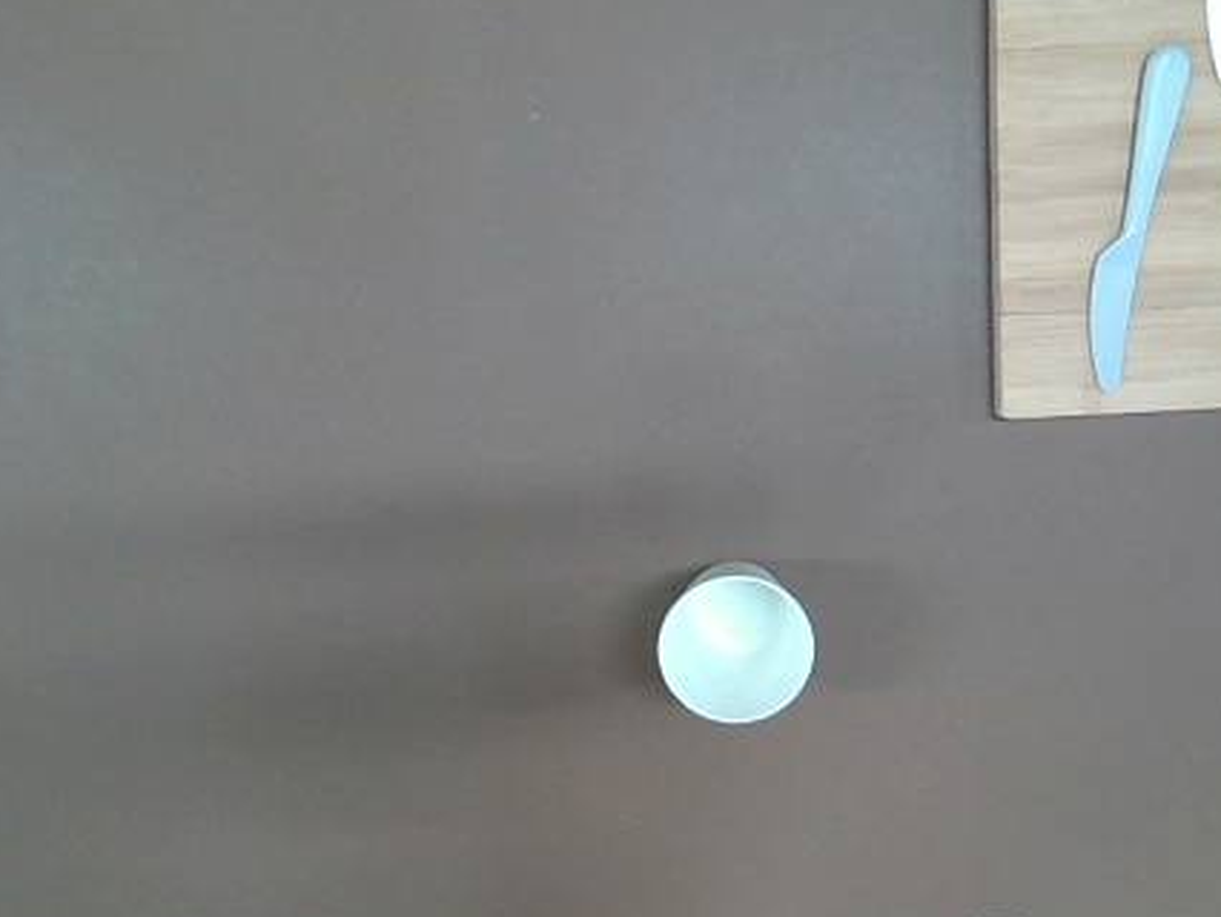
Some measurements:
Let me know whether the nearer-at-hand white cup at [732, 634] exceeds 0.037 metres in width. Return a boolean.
true
